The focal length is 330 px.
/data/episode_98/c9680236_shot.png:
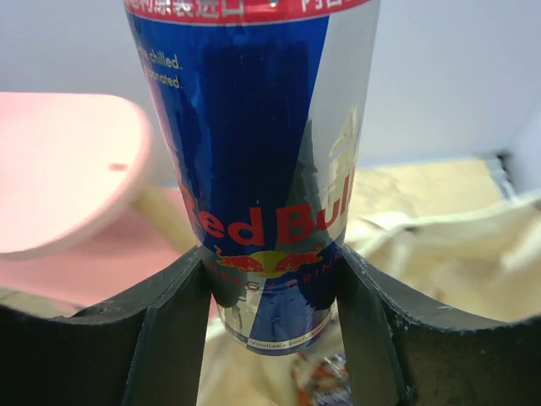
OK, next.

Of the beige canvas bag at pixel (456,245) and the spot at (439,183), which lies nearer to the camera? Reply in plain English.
That's the beige canvas bag at pixel (456,245).
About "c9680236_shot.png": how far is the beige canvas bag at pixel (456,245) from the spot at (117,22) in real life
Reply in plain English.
Straight line: 495 millimeters.
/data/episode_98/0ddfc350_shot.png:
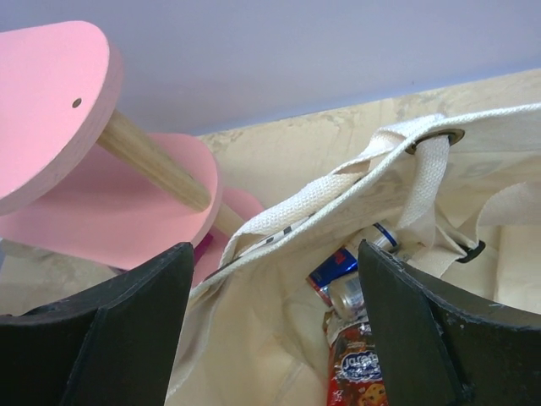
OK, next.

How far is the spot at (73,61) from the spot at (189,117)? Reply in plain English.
It comes to 414 millimeters.
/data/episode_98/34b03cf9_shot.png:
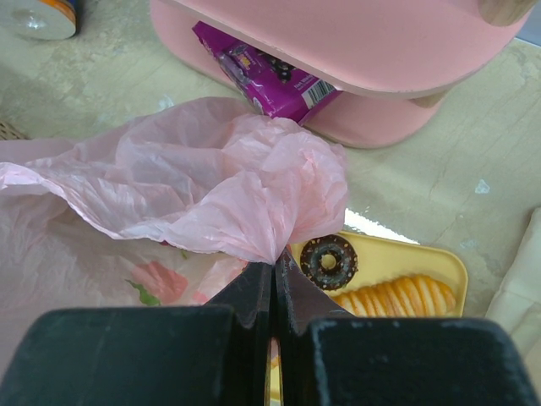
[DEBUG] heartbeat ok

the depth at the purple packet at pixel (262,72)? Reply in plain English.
About 339 millimeters.
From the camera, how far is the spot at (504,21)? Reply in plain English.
Somewhere near 211 millimeters.
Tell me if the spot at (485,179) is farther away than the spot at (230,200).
Yes
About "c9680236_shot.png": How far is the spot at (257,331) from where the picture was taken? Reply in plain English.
It's about 130 millimeters away.
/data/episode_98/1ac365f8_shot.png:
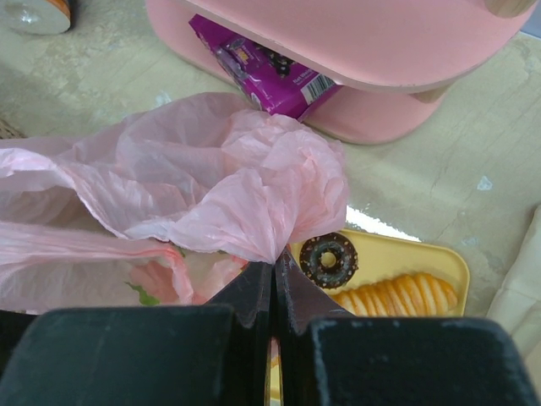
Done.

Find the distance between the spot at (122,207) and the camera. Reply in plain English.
Depth: 164 millimeters.
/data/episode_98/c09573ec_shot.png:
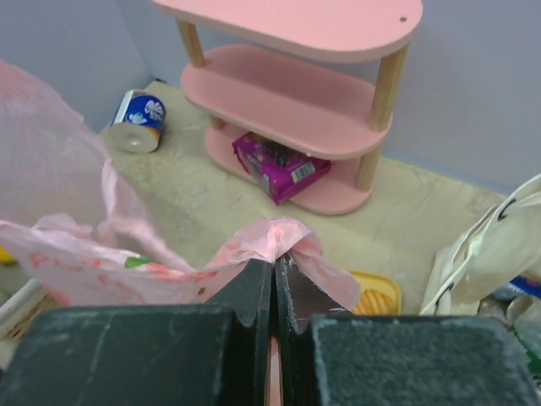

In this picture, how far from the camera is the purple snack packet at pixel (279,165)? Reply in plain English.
617 millimeters from the camera.
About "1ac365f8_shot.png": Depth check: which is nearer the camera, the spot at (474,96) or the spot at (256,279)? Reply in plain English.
The spot at (256,279) sits closer.
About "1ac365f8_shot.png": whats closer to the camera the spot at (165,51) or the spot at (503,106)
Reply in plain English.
The spot at (503,106), by the look of it.
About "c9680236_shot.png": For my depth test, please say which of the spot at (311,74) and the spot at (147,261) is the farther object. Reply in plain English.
It's the spot at (147,261).
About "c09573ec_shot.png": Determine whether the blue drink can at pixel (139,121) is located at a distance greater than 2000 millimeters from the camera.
No
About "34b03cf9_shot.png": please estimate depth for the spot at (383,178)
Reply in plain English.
It's 410 millimeters away.
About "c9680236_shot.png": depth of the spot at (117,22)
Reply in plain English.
About 448 millimeters.
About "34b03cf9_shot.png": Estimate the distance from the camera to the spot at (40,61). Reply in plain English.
The spot at (40,61) sits about 483 millimeters away.
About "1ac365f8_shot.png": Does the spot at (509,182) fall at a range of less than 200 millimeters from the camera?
No
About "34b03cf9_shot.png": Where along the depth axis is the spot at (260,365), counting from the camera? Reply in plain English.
I'd estimate 59 millimeters.
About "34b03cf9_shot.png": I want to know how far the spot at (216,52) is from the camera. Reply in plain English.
349 millimeters.
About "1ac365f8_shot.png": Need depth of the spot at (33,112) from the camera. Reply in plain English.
The spot at (33,112) sits about 473 millimeters away.
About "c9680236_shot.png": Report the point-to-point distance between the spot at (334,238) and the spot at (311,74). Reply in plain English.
56 millimeters
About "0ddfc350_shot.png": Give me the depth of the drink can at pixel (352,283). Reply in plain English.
384 millimeters or so.
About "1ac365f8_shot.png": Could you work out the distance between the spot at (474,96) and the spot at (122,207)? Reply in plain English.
About 409 millimeters.
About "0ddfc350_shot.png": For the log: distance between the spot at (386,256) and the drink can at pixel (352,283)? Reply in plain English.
Just about 278 millimeters.
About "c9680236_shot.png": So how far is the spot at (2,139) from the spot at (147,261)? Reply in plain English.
Looks like 198 millimeters.
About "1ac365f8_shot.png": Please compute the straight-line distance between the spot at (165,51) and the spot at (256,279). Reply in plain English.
They're about 445 millimeters apart.
